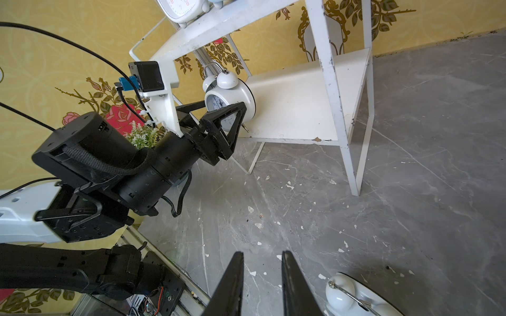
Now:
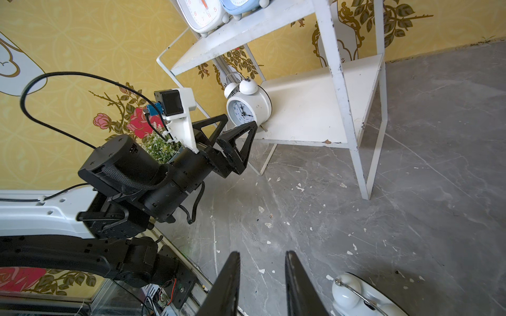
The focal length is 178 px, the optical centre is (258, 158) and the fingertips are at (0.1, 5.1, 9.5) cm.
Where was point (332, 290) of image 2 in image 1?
[326, 291]
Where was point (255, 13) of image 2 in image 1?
[237, 0]
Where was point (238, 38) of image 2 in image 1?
[219, 27]
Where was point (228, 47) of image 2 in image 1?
[208, 38]
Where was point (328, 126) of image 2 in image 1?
[318, 122]
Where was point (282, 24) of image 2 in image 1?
[268, 12]
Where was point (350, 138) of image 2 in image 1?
[340, 135]
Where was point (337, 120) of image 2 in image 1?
[327, 116]
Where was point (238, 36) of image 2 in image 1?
[219, 26]
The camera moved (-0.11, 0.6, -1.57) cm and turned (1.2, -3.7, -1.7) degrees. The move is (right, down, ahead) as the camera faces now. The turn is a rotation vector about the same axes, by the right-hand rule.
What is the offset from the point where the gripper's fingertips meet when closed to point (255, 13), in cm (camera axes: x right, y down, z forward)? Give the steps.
Match in image 1: (237, 0)
Lens distortion: small
With the camera's turn undone = (237, 0) rotated by (-1.2, 3.7, 1.7) degrees = (253, 7)
Parallax in y = 7 − 13 = -6 px, too small to triangulate
Estimated depth ≈ 22.6 cm
Right of the camera ≈ -0.4 cm
Down from the camera ≈ -17.3 cm
From the fingertips = (right, down, depth) − fingertips = (-0.4, -17.3, 22.6) − (0.1, 5.1, 9.5) = (-0.5, -22.4, 13.1) cm
If I closed now, would that point be between the fingertips? no
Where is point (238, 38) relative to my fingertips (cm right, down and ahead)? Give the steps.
Match in image 1: (219, 27)
Lens distortion: small
With the camera's turn undone = (219, 27) rotated by (-1.2, 3.7, 1.7) degrees = (235, 33)
Parallax in y = 33 − 38 = -5 px, too small to triangulate
Estimated depth ≈ 20.7 cm
Right of the camera ≈ -2.3 cm
Down from the camera ≈ -13.1 cm
From the fingertips = (right, down, depth) − fingertips = (-2.3, -13.1, 20.7) − (0.1, 5.1, 9.5) = (-2.4, -18.2, 11.2) cm
If I closed now, would that point be between the fingertips? no
